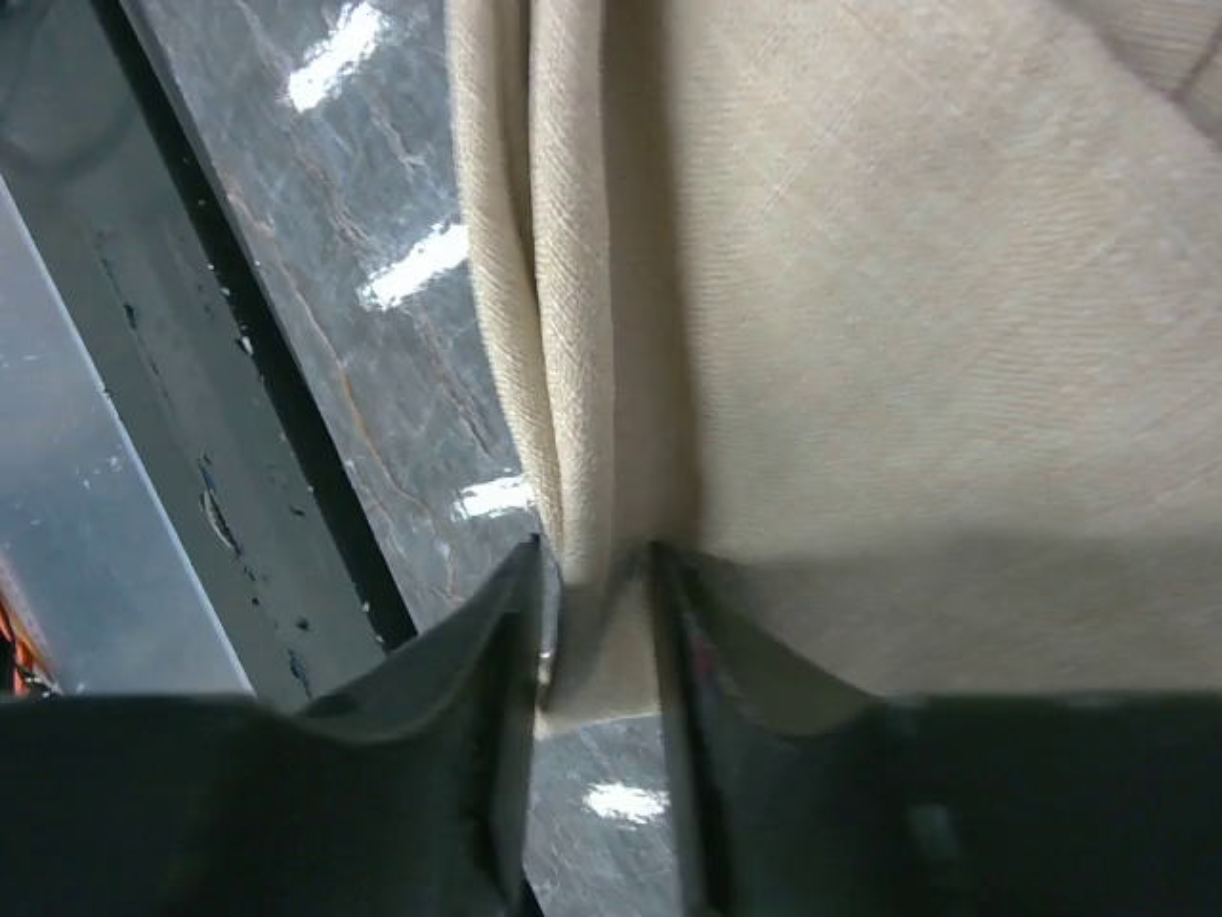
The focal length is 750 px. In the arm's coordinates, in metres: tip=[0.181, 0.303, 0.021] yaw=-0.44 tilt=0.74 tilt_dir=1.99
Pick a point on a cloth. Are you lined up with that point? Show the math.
Cloth: at (846, 277)
Going straight down, the gripper lands at: (597, 564)
Error right in the image ≈ 0.039 m
Error up in the image ≈ 0.058 m
Image right, in the arm's axes = (cos(yaw), sin(yaw)) = (cos(-0.44), sin(-0.44)) = (0.905, -0.426)
Image up, in the arm's axes = (-sin(yaw), cos(yaw)) = (0.426, 0.905)
Move = error right × image right + error up × image up = 0.039 × (0.905, -0.426) + 0.058 × (0.426, 0.905) = (0.060, 0.036) m
New position = tip + move = (0.181, 0.303) + (0.060, 0.036) = (0.241, 0.339) m
Distance to move = √(0.060² + 0.036²) = 0.070 m
Lined up (within 0.02 m)? 0.070 ≥ 0.02, so no
